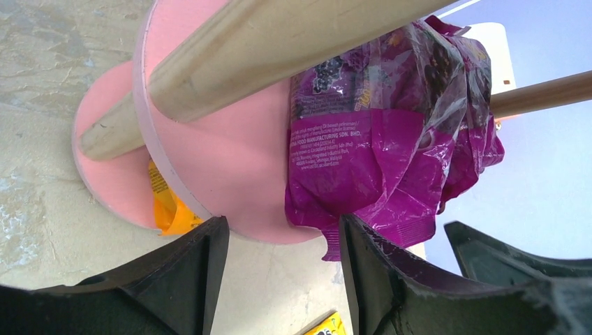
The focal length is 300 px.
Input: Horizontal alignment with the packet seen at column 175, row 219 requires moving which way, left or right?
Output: Left
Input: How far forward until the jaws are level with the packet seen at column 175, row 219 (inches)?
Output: About 2.3 in
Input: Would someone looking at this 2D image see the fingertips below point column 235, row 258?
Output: No
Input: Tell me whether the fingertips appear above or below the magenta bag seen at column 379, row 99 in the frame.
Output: Below
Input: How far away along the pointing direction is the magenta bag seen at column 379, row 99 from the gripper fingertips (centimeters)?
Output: About 4.6 cm
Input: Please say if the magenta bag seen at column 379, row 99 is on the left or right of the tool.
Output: Right
